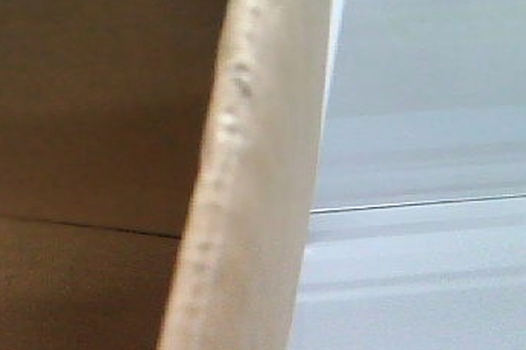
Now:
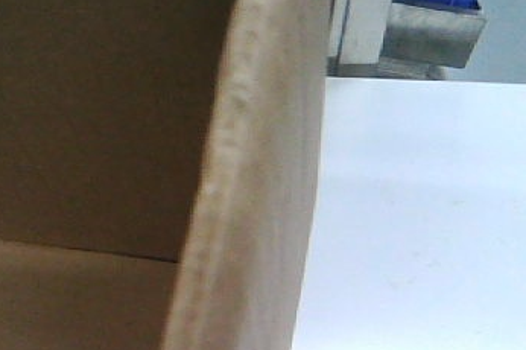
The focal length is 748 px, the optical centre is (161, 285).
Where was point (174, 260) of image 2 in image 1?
[178, 239]
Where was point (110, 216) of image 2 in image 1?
[114, 192]
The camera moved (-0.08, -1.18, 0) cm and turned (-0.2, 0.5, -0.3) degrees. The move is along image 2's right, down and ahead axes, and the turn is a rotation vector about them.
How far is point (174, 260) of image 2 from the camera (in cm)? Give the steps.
Same point in image 1: (178, 239)
Lens distortion: small
With the camera's turn undone = (178, 239) rotated by (0.2, -0.5, 0.3) degrees = (172, 236)
Shift in y = 236 - 260 = -24 px
Pixels from centre = 236 - 285 = -49 px
Depth = (focal length × move down - pixels from centre × move ahead) / shift = (748 × (-1.18) - (-49) × 0) / (-24) = (-882.64 - 0) / (-24) = -882.64 / (-24) = 36.8 cm
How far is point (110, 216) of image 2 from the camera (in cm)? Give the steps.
Same point in image 1: (114, 192)
Lens distortion: small
With the camera's turn undone = (114, 192) rotated by (0.2, -0.5, 0.3) degrees = (108, 189)
Shift in y = 189 - 216 = -27 px
Pixels from centre = 189 - 285 = -96 px
Depth = (focal length × move down - pixels from centre × move ahead) / shift = (748 × (-1.18) - (-96) × 0) / (-27) = (-882.64 - 0) / (-27) = -882.64 / (-27) = 32.7 cm
